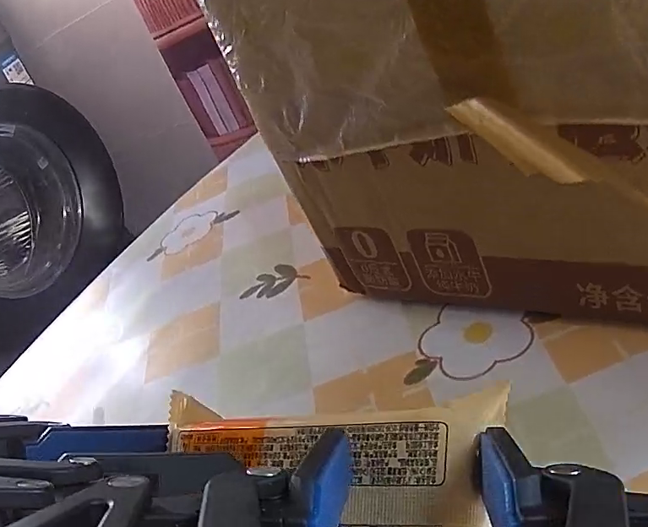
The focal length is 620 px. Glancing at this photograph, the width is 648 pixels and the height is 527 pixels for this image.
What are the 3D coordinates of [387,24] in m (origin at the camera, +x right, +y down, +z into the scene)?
(0.021, -0.088, 0.219)

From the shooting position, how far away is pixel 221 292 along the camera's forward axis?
42.7cm

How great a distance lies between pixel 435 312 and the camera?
0.322 meters

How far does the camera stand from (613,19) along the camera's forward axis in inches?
6.71

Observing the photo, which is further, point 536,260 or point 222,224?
point 222,224

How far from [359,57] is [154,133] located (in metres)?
1.145

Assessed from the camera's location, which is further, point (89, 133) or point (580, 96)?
point (89, 133)

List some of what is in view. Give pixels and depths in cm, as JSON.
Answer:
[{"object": "washing machine", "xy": [9, 213], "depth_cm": 129.4}]

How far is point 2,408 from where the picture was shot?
444 millimetres

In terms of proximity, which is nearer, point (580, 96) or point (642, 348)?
point (580, 96)

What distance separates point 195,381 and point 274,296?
0.074 meters

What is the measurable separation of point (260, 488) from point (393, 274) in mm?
234

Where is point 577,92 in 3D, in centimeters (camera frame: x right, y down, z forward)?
(8.4, -5.9, 19.5)

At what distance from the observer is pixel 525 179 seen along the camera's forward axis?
236mm

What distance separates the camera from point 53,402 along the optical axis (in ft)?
1.362

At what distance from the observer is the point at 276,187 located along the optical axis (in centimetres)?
51.9

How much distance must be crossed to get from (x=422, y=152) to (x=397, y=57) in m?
0.045

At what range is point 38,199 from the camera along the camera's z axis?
1.231 m
